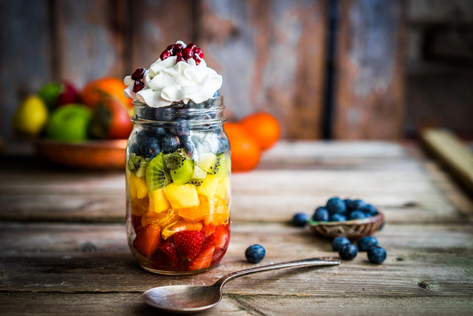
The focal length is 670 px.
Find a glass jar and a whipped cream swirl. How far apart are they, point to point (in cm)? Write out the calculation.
Glass jar: pixel (178, 187), depth ≈ 48.5 cm
Whipped cream swirl: pixel (175, 82), depth ≈ 48.7 cm
Difference across the image ≈ 7.5 cm
Depth difference = 48.7 − 48.5 = 0.2 cm
Distance = √(difference across the image² + depth difference²) = √(7.5² + 0.2²) = 7.5 cm
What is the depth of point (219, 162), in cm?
50.1
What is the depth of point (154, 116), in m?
0.493
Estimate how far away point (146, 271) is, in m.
0.515
